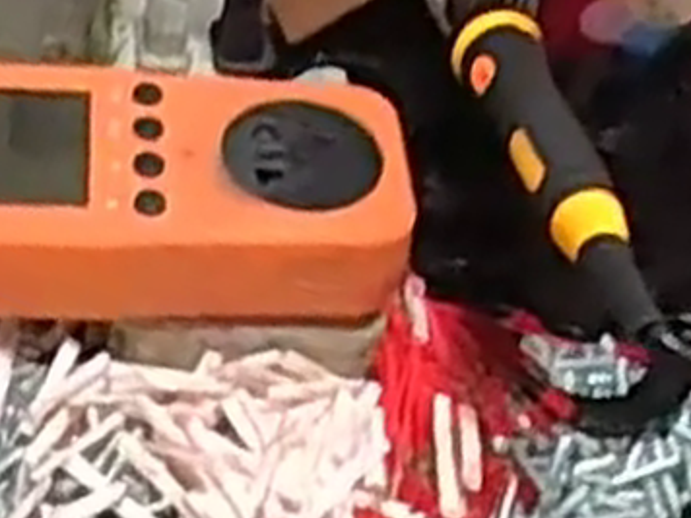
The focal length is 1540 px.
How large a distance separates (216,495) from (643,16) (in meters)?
0.224

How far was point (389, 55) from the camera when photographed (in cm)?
48.4

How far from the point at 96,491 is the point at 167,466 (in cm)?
2.0

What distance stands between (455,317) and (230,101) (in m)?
0.092

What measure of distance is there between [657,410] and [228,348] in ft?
0.396

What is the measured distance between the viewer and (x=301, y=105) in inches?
16.47

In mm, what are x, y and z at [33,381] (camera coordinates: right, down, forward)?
(-82, 32, 401)

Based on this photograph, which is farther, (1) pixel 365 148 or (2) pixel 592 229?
(1) pixel 365 148

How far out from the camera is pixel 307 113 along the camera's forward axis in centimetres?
41.5

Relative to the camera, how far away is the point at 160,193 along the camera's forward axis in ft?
1.262

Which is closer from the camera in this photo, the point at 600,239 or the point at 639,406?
the point at 600,239

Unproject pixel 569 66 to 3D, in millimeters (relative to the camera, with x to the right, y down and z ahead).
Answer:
(72, -62, 510)

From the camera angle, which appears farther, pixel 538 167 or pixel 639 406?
pixel 639 406

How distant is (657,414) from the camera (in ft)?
1.440

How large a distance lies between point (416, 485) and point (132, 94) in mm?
126

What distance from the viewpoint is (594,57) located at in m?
0.517

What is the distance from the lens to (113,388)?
0.404 m

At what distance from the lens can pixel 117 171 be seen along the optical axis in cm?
38.6

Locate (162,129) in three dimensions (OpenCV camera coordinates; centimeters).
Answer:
(-4.8, -3.4, 40.1)

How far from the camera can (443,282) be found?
1.496 feet

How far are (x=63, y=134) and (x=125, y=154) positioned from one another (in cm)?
1.8
